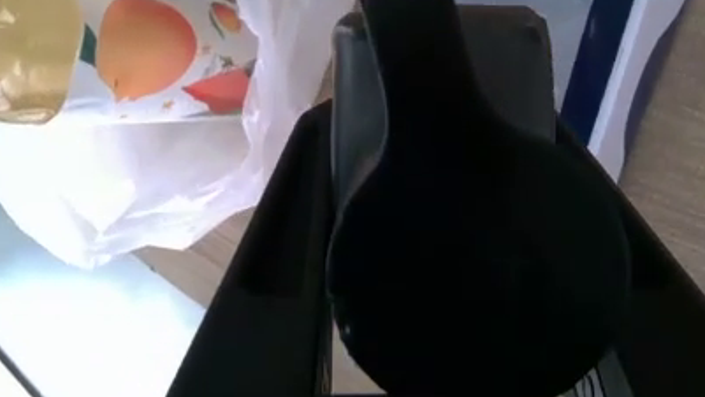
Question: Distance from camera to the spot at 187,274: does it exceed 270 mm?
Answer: Yep.

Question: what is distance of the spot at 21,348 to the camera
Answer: The range from the camera to the spot at 21,348 is 2129 mm.

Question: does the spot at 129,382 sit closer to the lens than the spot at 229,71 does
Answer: Nope.

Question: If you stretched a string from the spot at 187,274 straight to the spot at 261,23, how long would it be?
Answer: The segment joining the spot at 187,274 and the spot at 261,23 has a length of 192 mm.

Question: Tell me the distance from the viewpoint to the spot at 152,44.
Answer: The spot at 152,44 sits 224 mm from the camera.

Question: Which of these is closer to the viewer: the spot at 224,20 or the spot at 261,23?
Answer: Out of the spot at 224,20 and the spot at 261,23, closest to the camera is the spot at 261,23.

